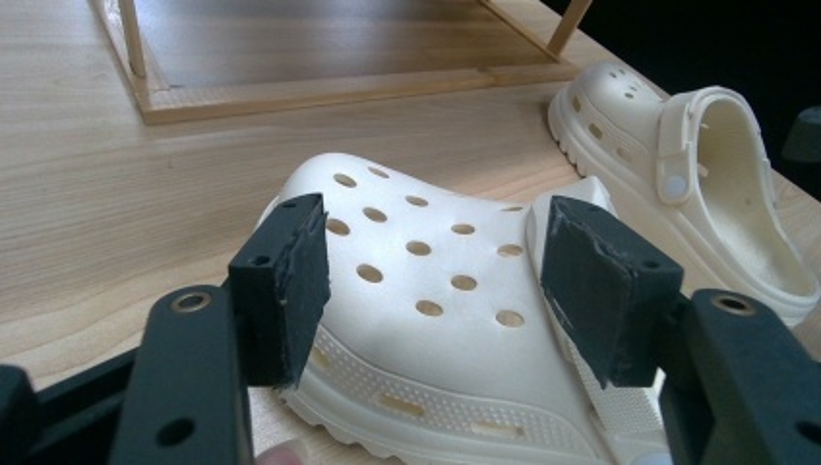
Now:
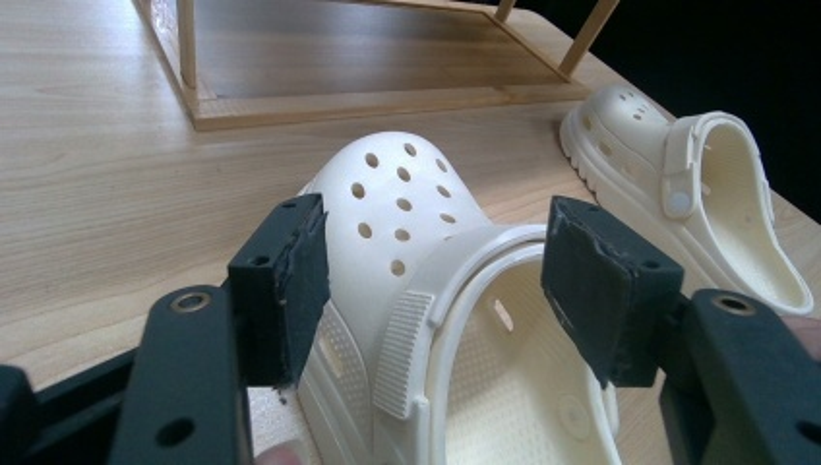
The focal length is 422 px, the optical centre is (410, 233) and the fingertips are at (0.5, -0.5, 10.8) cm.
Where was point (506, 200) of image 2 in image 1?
[490, 189]
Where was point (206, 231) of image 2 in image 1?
[152, 236]
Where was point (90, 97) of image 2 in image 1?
[23, 91]
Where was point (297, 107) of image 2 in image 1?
[260, 96]
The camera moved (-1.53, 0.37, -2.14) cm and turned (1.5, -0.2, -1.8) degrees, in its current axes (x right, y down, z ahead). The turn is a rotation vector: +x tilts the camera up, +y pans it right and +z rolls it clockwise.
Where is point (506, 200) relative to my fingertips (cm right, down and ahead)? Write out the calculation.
Match in image 1: (490, 189)
Lens distortion: small, but the shift is too small to rely on once the turn is undone
Depth by eye: about 33.2 cm
Right of the camera = (x - centre x) * depth / focal length = (506 - 410) * 33.2 / 422 = 7.6 cm
Down from the camera = (y - centre y) * depth / focal length = (200 - 233) * 33.2 / 422 = -2.6 cm
From the fingertips = (right, down, depth) - fingertips = (7.6, -2.6, 33.2) - (0.5, -0.5, 10.8) = (7.1, -2.1, 22.4) cm
Would closing now pinch that exact spot? no
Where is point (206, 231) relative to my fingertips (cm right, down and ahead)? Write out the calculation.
Match in image 1: (152, 236)
Lens distortion: small
Corrected for the turn = (152, 236) rotated by (-1.5, 0.2, 1.8) degrees = (154, 239)
Disparity in x = 154 - 206 = -52 px
Pixels from centre = 154 - 410 = -256 px
Depth = (focal length * move right - pixels from centre * move ahead) / disparity = (422 * (-1.53) - (-256) * (-2.14)) / (-52) = (-645.66 - 547.84) / (-52) = -1193.5 / (-52) = 23.0 cm
Right of the camera = (x - centre x) * depth / focal length = (206 - 410) * 23.0 / 422 = -11.1 cm
Down from the camera = (y - centre y) * depth / focal length = (231 - 233) * 23.0 / 422 = -0.1 cm
From the fingertips = (right, down, depth) - fingertips = (-11.1, -0.1, 23.0) - (0.5, -0.5, 10.8) = (-11.6, 0.4, 12.2) cm
Would closing now pinch that exact spot? no
